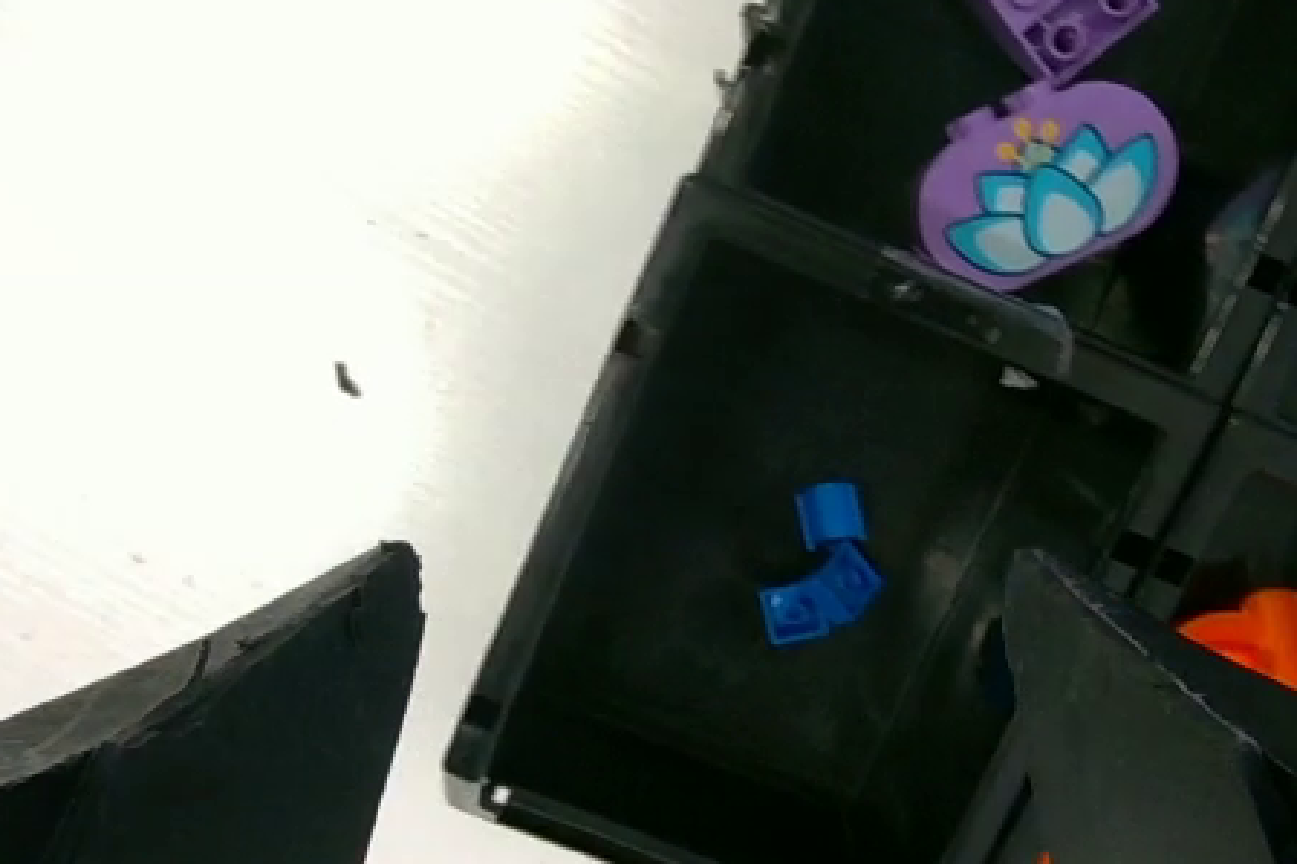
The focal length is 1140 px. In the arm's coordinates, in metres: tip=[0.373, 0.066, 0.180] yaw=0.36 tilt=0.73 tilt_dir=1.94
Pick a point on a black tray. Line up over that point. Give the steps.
Black tray: pixel (668, 221)
Spot straight below the gripper: (741, 410)
Error right in the image ~ -0.013 m
Error up in the image ~ 0.049 m
Image right, in the arm's axes = (cos(yaw), sin(yaw)) = (cos(0.36), sin(0.36)) = (0.936, 0.352)
Image up, in the arm's axes = (-sin(yaw), cos(yaw)) = (-0.352, 0.936)
Move = error right * image right + error up * image up = -0.013 * (0.936, 0.352) + 0.049 * (-0.352, 0.936) = (-0.029, 0.041) m
Goal = tip + move = (0.373, 0.066) + (-0.029, 0.041) = (0.344, 0.107) m
Distance to move = sqrt((-0.029)**2 + 0.041**2) = 0.050 m
Lined up before the move (within 0.02 m)? 0.050 >= 0.02, so no
